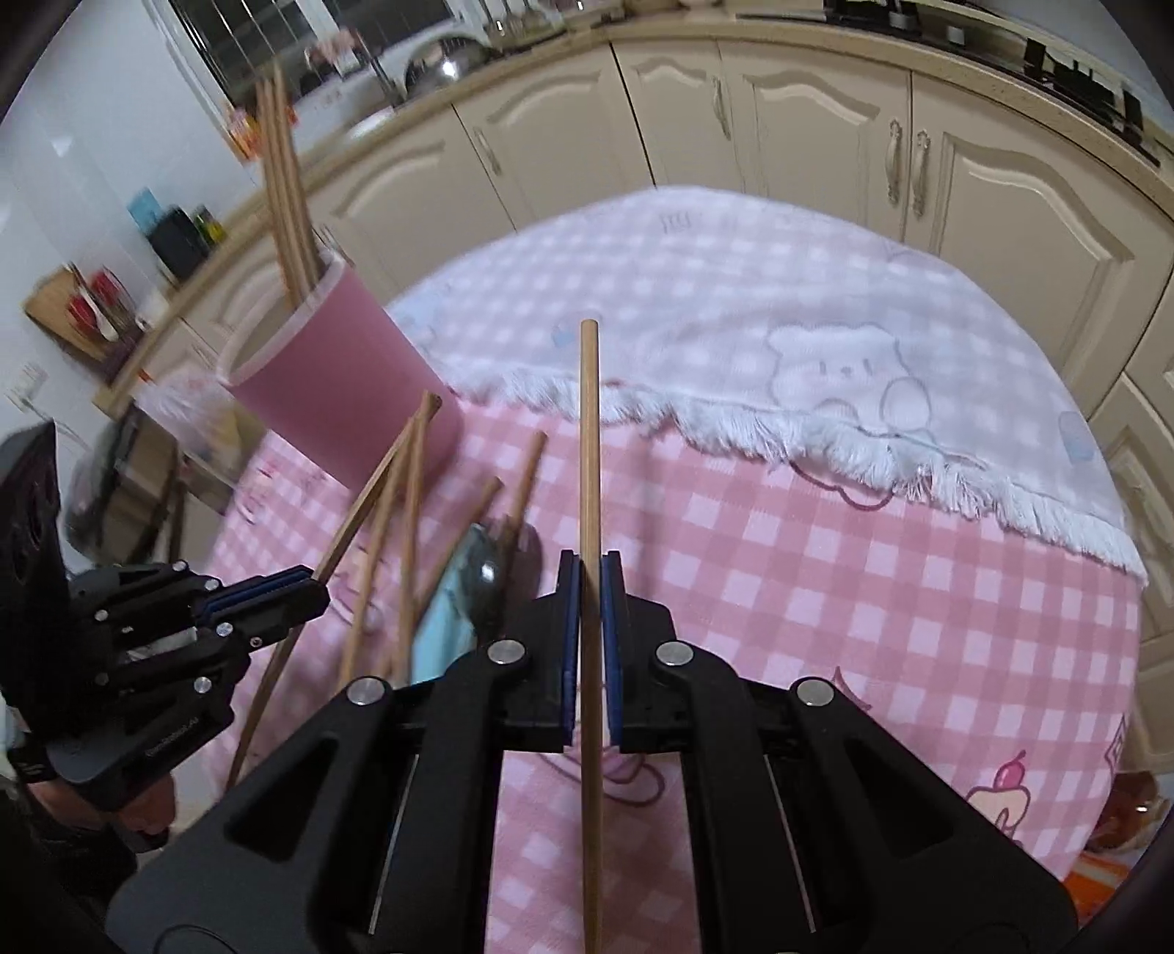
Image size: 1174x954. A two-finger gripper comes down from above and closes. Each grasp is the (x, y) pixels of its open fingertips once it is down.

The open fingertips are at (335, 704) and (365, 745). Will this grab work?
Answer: No

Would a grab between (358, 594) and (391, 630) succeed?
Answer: Yes

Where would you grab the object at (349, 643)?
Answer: [[349, 583], [397, 652]]

